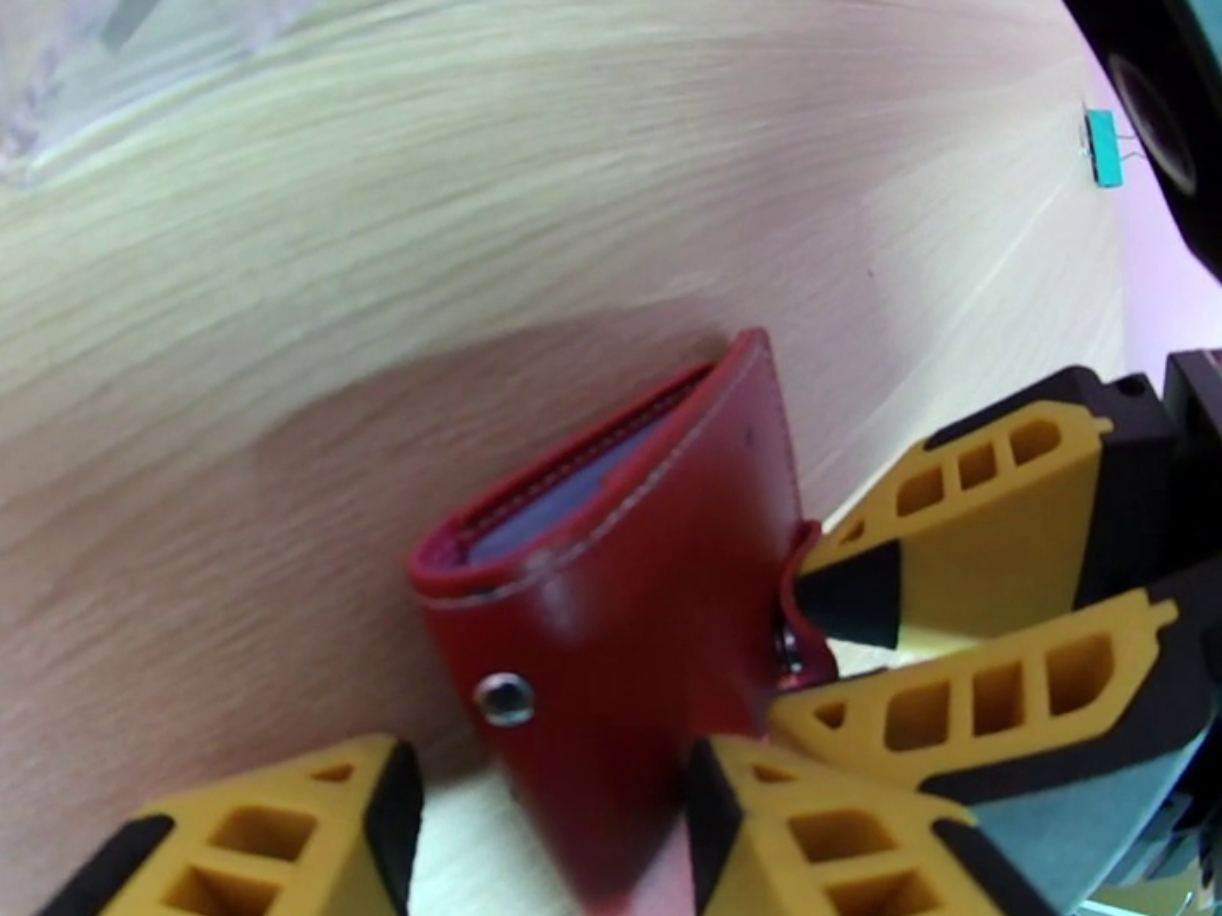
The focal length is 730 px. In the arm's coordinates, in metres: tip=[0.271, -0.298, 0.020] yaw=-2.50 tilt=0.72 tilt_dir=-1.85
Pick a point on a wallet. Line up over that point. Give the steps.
Wallet: pixel (612, 616)
Spot straight below the gripper: (557, 765)
Error right in the picture ≈ 0.002 m
Error up in the picture ≈ 0.025 m
Picture right, in the arm's axes = (cos(yaw), sin(yaw)) = (cos(-2.50), sin(-2.50)) = (-0.801, -0.598)
Picture up, in the arm's axes = (-sin(yaw), cos(yaw)) = (0.598, -0.801)
Move = error right * picture right + error up * picture up = 0.002 * (-0.801, -0.598) + 0.025 * (0.598, -0.801) = (0.013, -0.021) m
New position = tip + move = (0.271, -0.298) + (0.013, -0.021) = (0.284, -0.319) m
Distance to move = sqrt(0.013^2 + (-0.021)^2) = 0.025 m
Lined up before the move (within 0.02 m)? 0.025 >= 0.02, so no
